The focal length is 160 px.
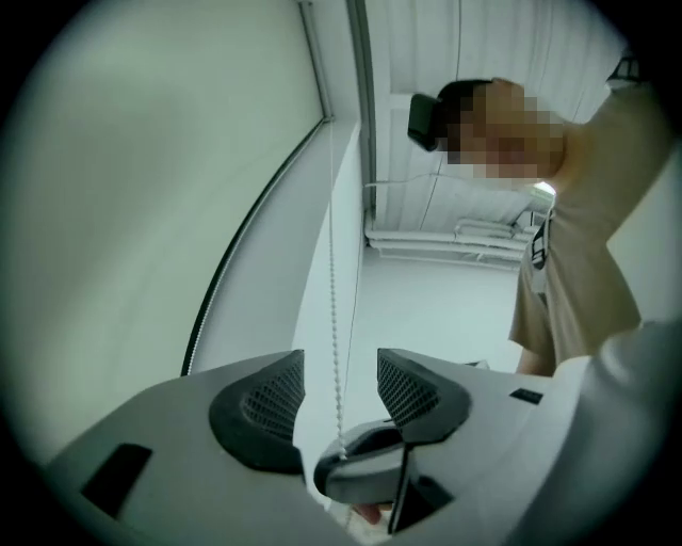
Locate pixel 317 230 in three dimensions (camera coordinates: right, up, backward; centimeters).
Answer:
(-5.6, 9.3, -33.8)

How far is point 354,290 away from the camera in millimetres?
1039

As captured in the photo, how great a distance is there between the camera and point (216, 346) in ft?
0.823

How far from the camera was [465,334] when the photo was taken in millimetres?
1587

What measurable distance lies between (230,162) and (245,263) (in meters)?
0.255

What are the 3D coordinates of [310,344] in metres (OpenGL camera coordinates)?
(-0.066, -0.143, -0.306)

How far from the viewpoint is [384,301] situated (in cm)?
189.0

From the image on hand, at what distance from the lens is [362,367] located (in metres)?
1.553

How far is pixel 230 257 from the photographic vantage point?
35.1 cm

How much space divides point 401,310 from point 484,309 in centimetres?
115.3

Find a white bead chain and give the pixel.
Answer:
(334, 320)

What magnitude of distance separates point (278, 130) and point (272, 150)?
0.103m

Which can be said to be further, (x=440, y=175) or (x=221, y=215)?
(x=440, y=175)

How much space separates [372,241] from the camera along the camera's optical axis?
1.925m

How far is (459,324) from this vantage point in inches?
64.85

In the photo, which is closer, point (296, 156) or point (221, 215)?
point (221, 215)

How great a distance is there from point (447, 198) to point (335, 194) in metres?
1.785

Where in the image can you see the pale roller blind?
(160,170)

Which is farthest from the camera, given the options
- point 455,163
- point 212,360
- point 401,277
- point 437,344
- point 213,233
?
point 401,277
